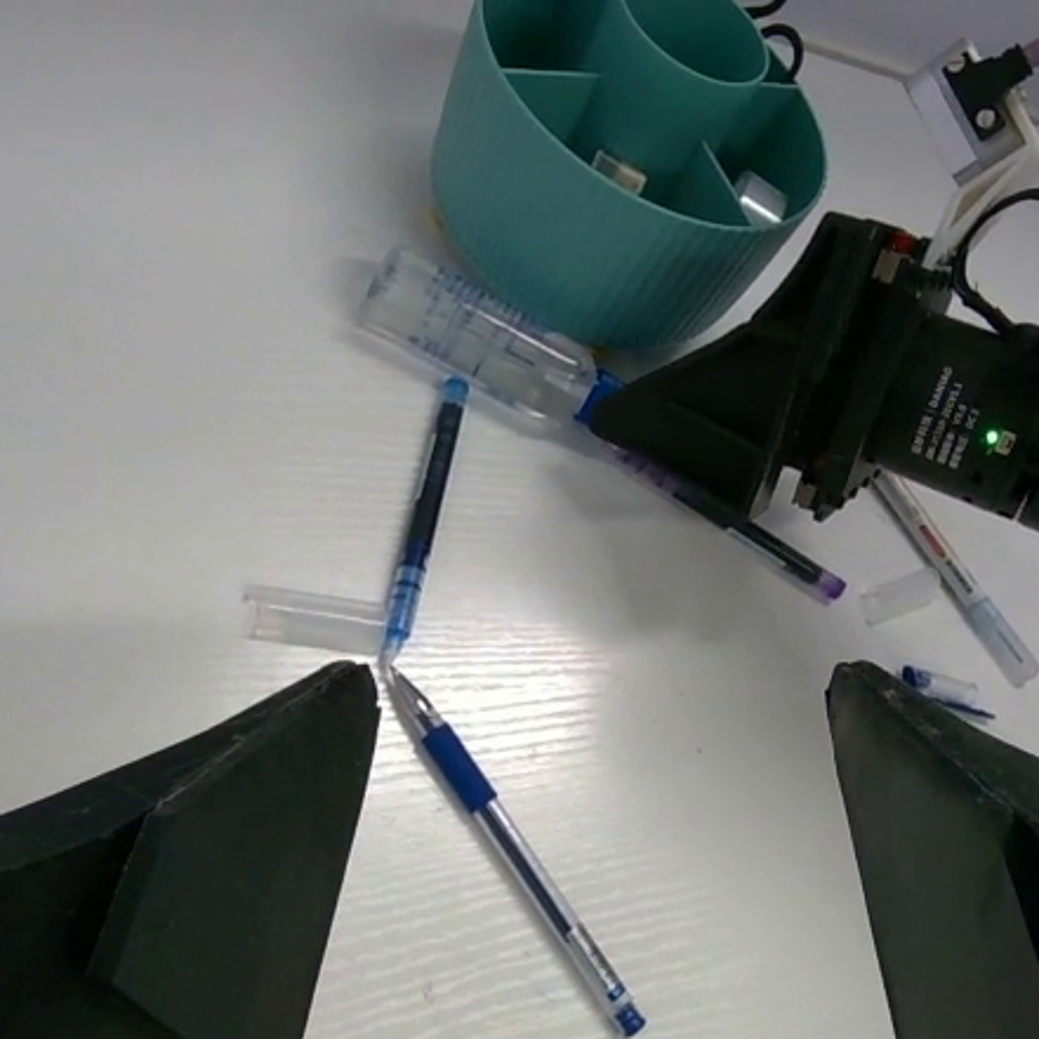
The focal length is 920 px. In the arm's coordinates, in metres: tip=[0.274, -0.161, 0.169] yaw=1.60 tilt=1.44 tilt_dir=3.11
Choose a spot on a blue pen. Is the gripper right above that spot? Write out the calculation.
Blue pen: pixel (470, 783)
Where the gripper would land: (393, 881)
Gap right in the picture ≈ 0.018 m
Gap up in the picture ≈ 0.029 m
Picture right, in the arm's axes = (cos(yaw), sin(yaw)) = (cos(1.60), sin(1.60)) = (-0.029, 1.000)
Picture up, in the arm's axes = (-sin(yaw), cos(yaw)) = (-1.000, -0.029)
Move = gap right · picture right + gap up · picture up = 0.018 · (-0.029, 1.000) + 0.029 · (-1.000, -0.029) = (-0.030, 0.017) m
Goal = tip + move = (0.274, -0.161) + (-0.030, 0.017) = (0.244, -0.144) m
Length of the move = √((-0.030)² + 0.017²) = 0.034 m
Lined up (within 0.02 m)? 0.034 ≥ 0.02, so no
